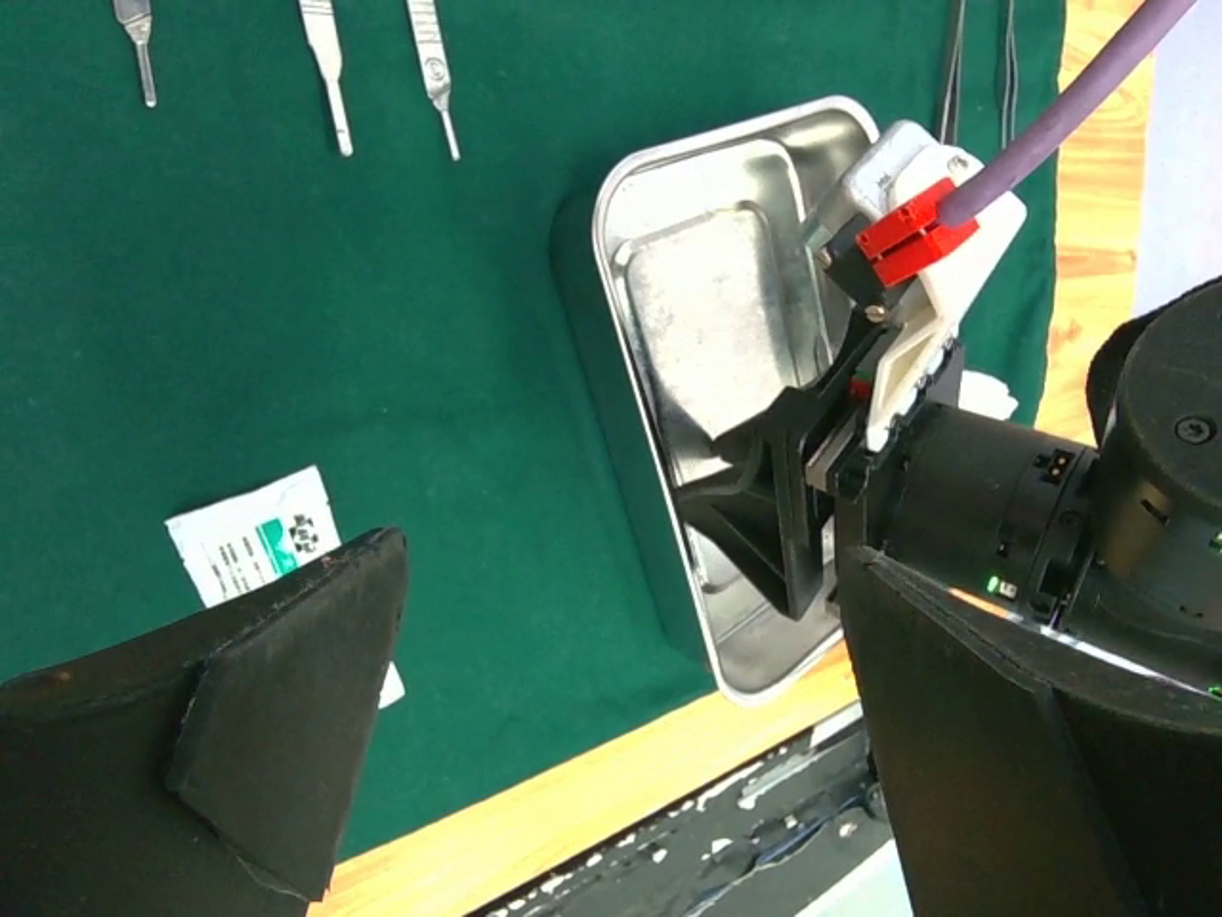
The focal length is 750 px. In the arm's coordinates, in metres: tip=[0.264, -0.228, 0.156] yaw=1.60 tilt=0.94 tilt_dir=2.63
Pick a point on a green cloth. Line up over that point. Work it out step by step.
Green cloth: pixel (239, 306)
Spot straight below the gripper: (391, 477)
Error right in the image ~ -0.047 m
Error up in the image ~ 0.056 m
Image right, in the arm's axes = (cos(yaw), sin(yaw)) = (cos(1.60), sin(1.60)) = (-0.029, 1.000)
Image up, in the arm's axes = (-sin(yaw), cos(yaw)) = (-1.000, -0.029)
Move = error right * image right + error up * image up = -0.047 * (-0.029, 1.000) + 0.056 * (-1.000, -0.029) = (-0.055, -0.049) m
Target = tip + move = (0.264, -0.228) + (-0.055, -0.049) = (0.209, -0.277) m
Length of the move = sqrt((-0.055)**2 + (-0.049)**2) = 0.074 m
Already lined up (within 0.02 m)? 0.074 >= 0.02, so no
